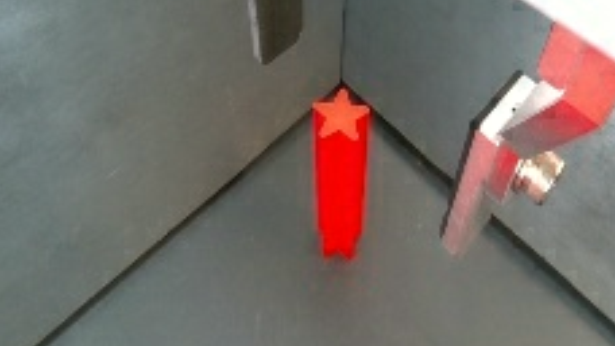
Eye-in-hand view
gripper aperture needed for the red star-topped peg? Tell me briefly. Answer: The span of the red star-topped peg from edge to edge is 3.4 centimetres.
